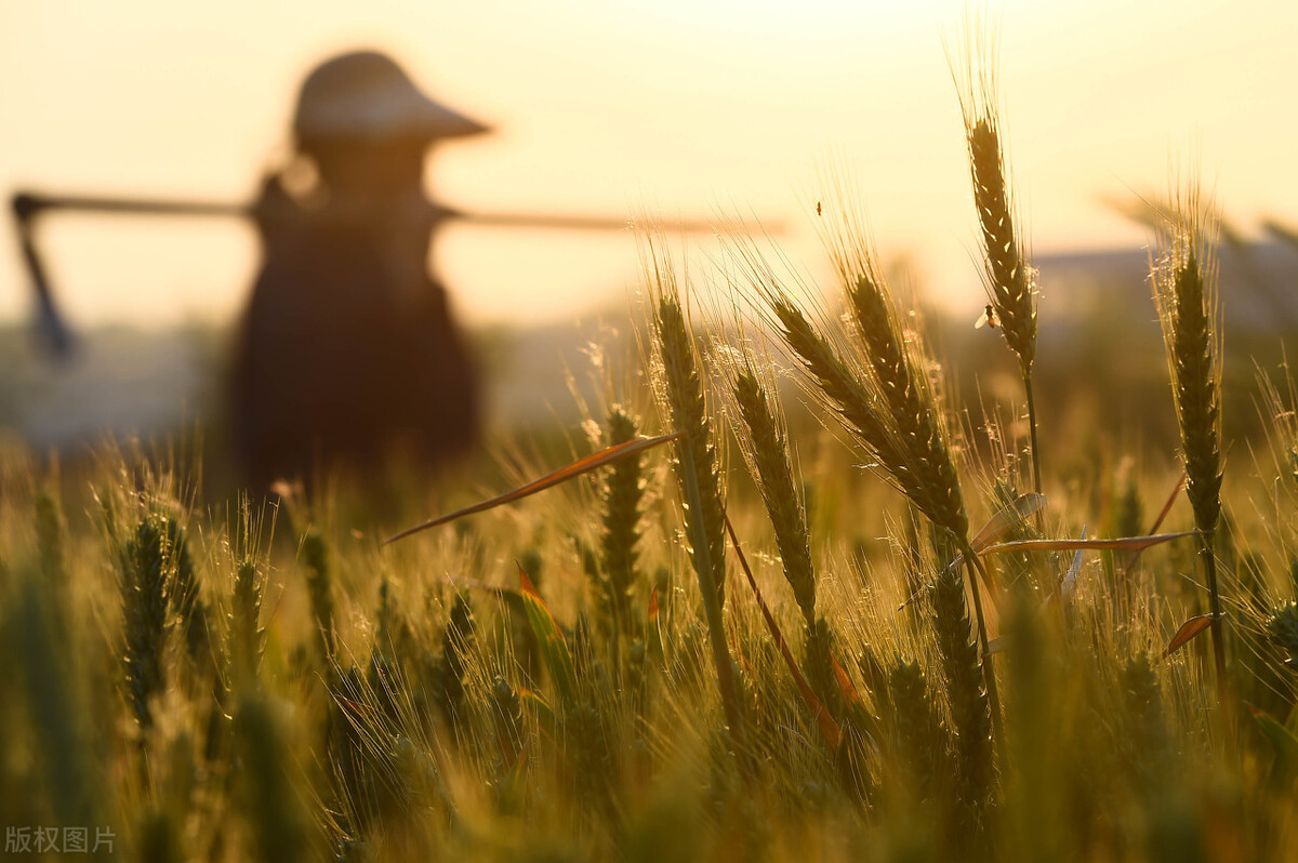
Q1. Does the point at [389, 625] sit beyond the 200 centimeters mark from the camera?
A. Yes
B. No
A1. B.

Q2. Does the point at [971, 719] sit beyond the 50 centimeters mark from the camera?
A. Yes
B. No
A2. A.

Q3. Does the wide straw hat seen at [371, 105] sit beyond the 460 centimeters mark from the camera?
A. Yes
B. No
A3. B.

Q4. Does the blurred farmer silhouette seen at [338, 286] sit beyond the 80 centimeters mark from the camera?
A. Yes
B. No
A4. A.

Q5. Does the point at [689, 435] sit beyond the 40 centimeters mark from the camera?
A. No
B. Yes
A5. B.

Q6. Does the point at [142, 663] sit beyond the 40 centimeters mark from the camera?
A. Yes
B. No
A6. A.

